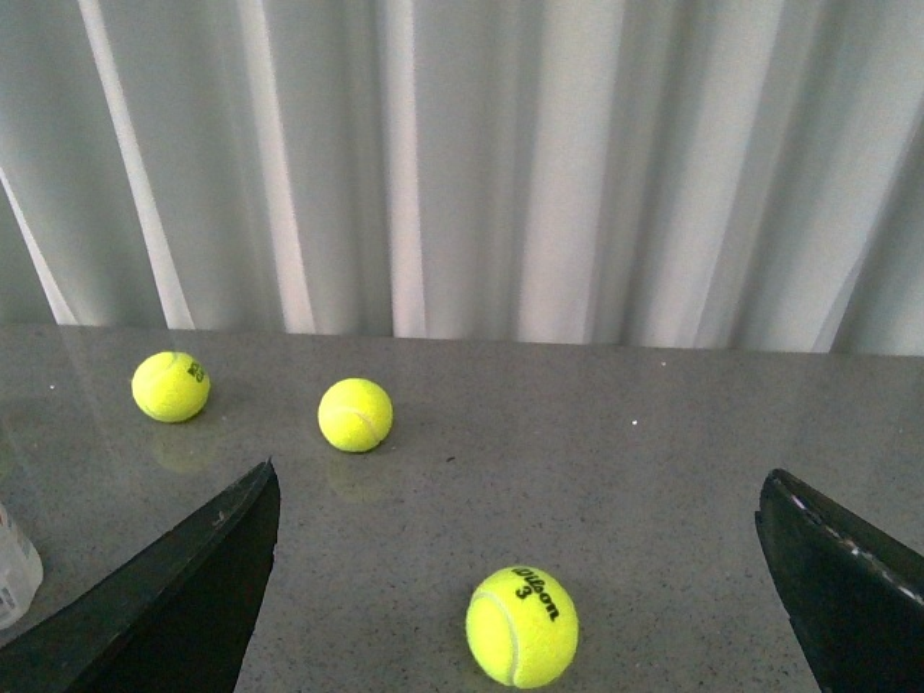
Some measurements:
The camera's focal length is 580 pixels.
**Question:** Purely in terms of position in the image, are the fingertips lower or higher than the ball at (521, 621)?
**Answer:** Higher.

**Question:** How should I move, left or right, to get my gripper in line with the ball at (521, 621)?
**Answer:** Right.

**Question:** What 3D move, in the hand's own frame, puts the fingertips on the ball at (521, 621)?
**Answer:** Right by 2.5 cm, down by 22.3 cm, forward by 12.8 cm.

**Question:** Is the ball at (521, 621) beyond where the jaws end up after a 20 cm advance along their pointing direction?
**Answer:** No.

